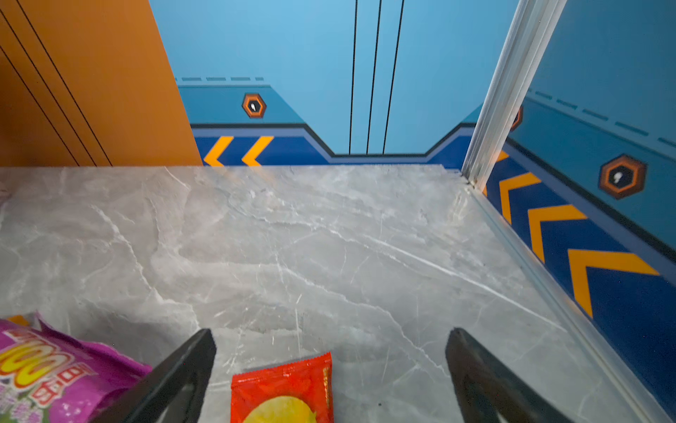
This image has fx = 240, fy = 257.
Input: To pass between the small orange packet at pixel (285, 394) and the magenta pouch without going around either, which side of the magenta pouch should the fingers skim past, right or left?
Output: Right
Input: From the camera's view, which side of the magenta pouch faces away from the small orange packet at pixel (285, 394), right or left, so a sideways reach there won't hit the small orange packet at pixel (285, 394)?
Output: Left
